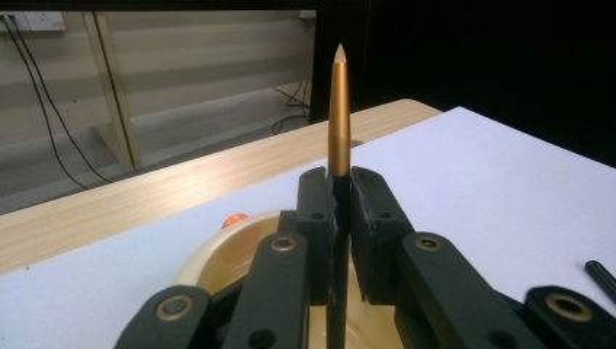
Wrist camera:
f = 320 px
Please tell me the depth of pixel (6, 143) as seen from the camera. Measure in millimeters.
Approx. 1013 mm.
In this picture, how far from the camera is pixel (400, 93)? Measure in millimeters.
Approx. 1253 mm.
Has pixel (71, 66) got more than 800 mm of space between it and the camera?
Yes.
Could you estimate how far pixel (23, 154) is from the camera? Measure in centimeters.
Approx. 112.4 cm.
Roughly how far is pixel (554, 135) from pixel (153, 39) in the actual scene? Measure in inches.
Approx. 53.5 in.
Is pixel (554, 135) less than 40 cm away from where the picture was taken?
No.
